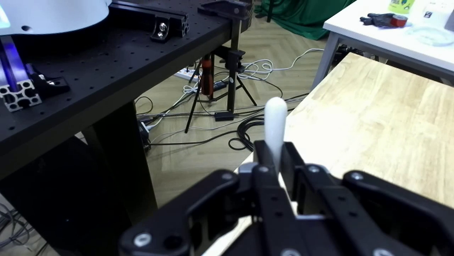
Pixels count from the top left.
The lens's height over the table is 383 millimetres.
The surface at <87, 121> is 160 millimetres above the table.
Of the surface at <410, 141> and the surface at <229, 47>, the surface at <410, 141> is lower.
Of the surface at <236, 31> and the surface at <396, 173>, the surface at <396, 173> is lower.
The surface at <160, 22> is 215 millimetres above the table.
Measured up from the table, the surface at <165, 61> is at 183 millimetres.
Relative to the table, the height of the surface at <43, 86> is 207 millimetres.
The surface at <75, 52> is 193 millimetres above the table.
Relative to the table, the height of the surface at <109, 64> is 193 millimetres.
